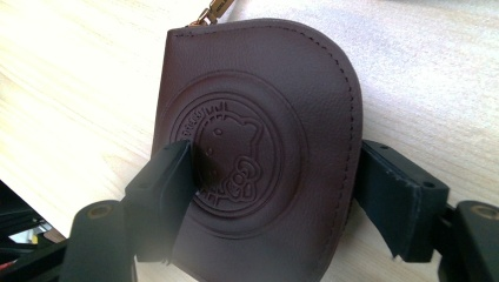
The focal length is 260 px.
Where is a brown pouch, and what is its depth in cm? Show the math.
Pixel: (259, 99)
Endpoints: (153, 150), (359, 150)
Size in pixels = 359 - 153 = 206 px
True size ~ 7.4 cm
Depth = focal length * true size / size in pixels = 260 * 7.4 / 206 = 9.3 cm
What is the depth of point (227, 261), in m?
0.099
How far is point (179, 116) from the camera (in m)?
0.104
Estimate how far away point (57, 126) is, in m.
0.173
